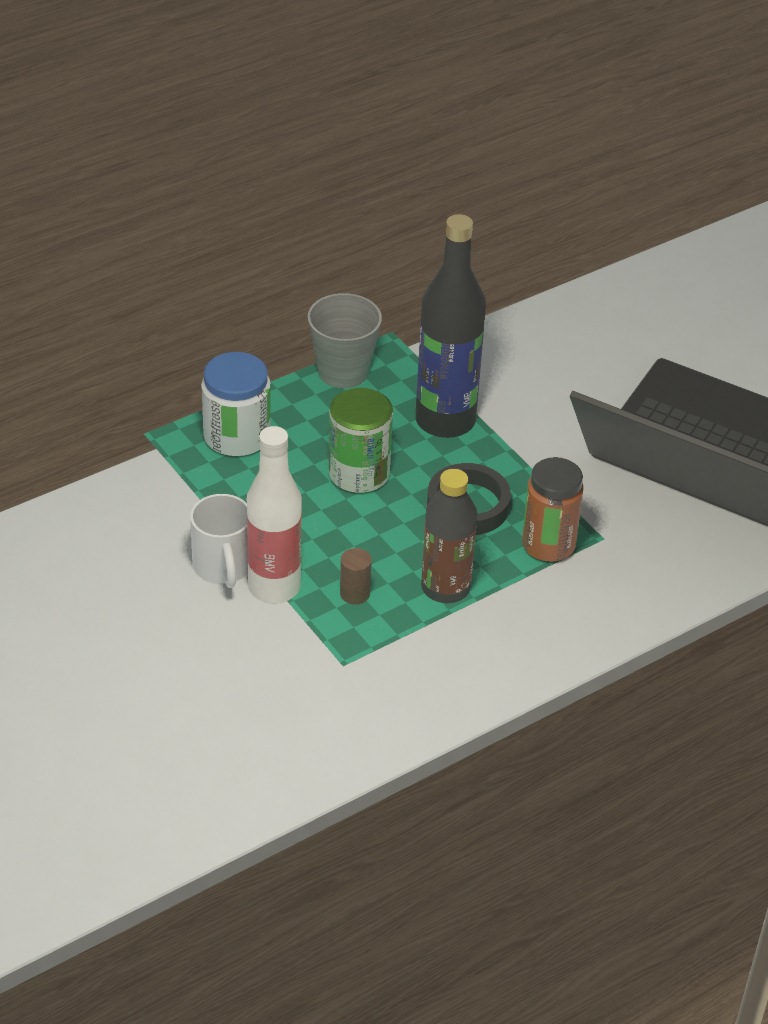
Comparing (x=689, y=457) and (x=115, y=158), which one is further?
(x=115, y=158)

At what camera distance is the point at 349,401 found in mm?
2479

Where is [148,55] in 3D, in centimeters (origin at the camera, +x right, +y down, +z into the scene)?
(-52.7, -102.1, 472.5)

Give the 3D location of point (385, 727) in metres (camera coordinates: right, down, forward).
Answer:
(0.002, 0.232, 2.275)

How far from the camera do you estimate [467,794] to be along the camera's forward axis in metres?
3.289

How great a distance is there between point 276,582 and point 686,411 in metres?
0.598

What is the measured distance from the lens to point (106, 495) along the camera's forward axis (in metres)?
2.512

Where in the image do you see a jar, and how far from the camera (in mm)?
(235, 403), 2502 mm

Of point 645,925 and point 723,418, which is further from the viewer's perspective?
point 645,925

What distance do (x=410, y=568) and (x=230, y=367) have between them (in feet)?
1.081

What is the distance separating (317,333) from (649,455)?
439 mm

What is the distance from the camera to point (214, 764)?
2.232 meters

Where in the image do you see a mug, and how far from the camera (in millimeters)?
(220,539), 2365 millimeters

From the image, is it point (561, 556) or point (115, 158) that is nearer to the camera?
point (561, 556)

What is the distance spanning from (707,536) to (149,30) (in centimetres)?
271.9

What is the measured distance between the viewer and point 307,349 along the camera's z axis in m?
4.029

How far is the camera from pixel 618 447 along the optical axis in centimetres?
250.3

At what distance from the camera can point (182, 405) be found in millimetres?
3905

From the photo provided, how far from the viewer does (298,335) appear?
4057 millimetres
